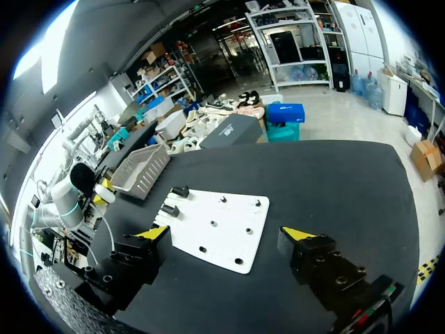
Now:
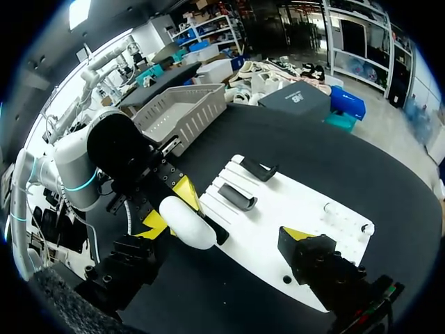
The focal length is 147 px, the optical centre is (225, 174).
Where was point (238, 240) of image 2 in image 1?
[176, 234]
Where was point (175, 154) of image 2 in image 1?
[141, 198]
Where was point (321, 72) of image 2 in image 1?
[255, 96]
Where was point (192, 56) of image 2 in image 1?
[151, 113]
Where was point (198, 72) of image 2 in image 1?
[157, 130]
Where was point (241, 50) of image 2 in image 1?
[194, 96]
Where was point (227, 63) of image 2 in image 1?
[181, 114]
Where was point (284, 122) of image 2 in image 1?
[202, 157]
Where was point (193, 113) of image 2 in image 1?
[146, 168]
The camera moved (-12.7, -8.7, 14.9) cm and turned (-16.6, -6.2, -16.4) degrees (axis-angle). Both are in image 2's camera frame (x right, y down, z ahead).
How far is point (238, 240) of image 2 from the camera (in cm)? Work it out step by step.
Same point in image 1: (176, 234)
Lens distortion: too large to triangulate
Estimated depth ≈ 20.6 cm
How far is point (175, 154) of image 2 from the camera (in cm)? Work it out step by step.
Same point in image 1: (141, 198)
Lens distortion: too large to triangulate
Estimated depth ≈ 35.3 cm
